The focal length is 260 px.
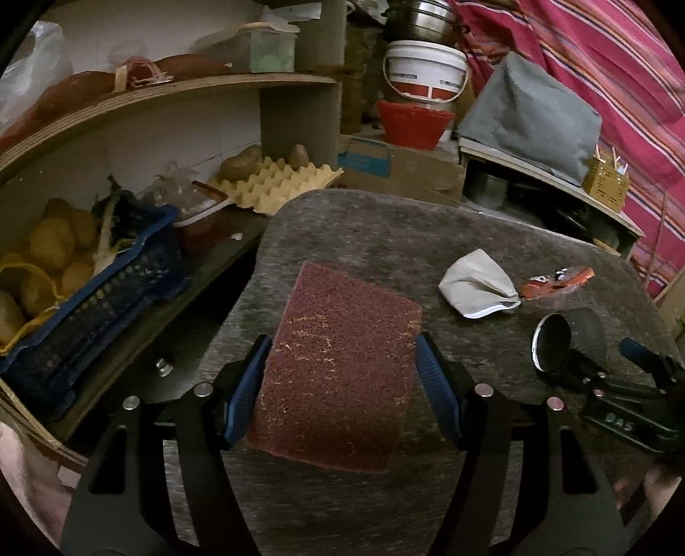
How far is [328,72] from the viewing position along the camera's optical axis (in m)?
0.525

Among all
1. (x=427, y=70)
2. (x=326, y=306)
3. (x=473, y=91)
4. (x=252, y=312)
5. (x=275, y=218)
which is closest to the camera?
(x=326, y=306)

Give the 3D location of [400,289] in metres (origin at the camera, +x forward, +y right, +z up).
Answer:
(0.252, 0.056, -0.016)

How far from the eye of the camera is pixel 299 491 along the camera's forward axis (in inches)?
4.47

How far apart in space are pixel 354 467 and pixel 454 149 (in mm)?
893

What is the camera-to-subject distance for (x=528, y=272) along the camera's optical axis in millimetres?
286

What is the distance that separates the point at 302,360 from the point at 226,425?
0.139 ft

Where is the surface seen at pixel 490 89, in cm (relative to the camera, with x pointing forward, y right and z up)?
(63.6, 50.8, 62.9)

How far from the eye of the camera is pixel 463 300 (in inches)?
8.93

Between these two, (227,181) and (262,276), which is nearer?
(262,276)

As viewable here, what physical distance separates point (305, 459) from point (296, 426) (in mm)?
14

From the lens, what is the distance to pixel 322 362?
100mm

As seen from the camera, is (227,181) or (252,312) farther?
(227,181)

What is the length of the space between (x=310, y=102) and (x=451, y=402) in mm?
748

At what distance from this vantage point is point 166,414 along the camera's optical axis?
62mm

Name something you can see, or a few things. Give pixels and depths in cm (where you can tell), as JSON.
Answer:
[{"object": "grey bench", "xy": [343, 223], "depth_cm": 33.6}, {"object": "crumpled white wrapper", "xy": [475, 285], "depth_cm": 23.6}, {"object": "orange-and-clear plastic packet", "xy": [557, 280]}]

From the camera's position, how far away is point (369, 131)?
812mm

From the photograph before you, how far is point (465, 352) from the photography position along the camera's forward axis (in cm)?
19.9
